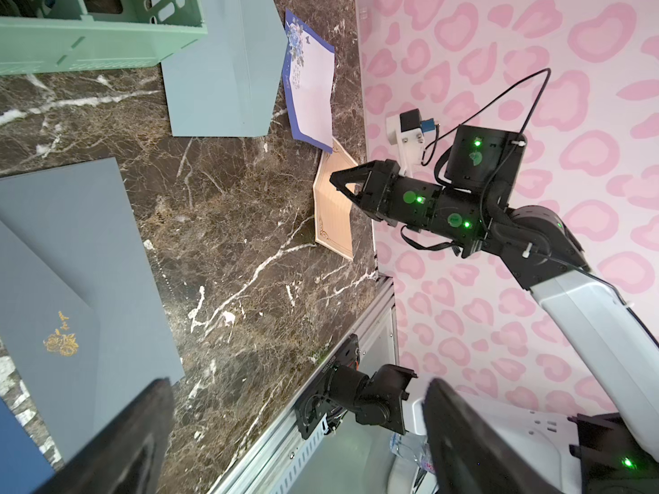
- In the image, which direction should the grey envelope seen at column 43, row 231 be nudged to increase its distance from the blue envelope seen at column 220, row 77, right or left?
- left
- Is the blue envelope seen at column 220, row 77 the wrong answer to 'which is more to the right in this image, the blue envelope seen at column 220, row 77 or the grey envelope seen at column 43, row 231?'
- no
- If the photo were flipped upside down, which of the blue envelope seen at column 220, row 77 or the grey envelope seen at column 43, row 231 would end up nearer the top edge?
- the grey envelope
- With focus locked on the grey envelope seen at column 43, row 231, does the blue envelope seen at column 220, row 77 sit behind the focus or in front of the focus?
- behind the focus
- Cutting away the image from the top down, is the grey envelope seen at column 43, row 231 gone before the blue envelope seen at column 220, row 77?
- no
